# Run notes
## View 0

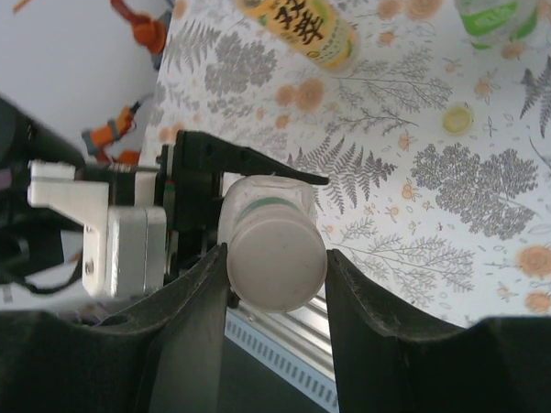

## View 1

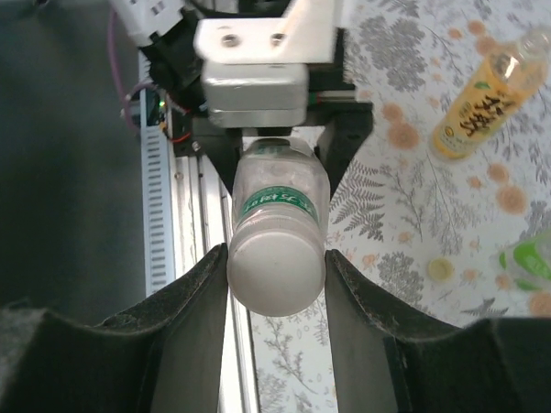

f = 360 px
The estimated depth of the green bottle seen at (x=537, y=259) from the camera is 14.9 inches.
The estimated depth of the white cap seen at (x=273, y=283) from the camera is 5.5 inches.
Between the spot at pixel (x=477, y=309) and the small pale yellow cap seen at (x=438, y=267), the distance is 2.7 inches.
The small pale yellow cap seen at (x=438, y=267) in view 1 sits 18.5 inches from the camera.
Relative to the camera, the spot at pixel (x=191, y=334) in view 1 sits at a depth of 2.9 inches.
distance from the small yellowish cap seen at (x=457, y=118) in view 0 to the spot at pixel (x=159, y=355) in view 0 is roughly 16.0 inches
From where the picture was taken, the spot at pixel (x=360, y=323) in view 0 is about 3.3 inches away.
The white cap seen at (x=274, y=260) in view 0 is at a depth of 5.5 inches.
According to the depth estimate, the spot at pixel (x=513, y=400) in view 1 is 1.2 inches from the camera.
